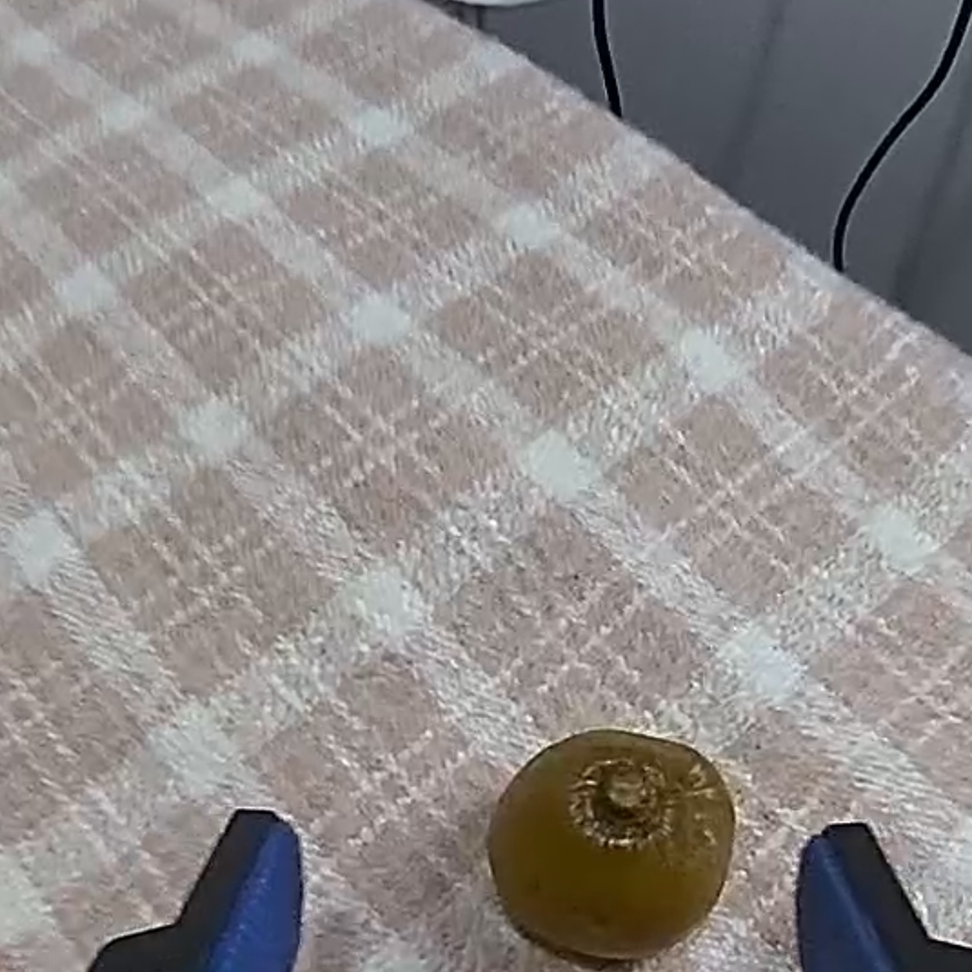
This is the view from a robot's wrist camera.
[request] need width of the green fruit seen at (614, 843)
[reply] 0.032 metres
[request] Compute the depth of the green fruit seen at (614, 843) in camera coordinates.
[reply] 0.136 metres
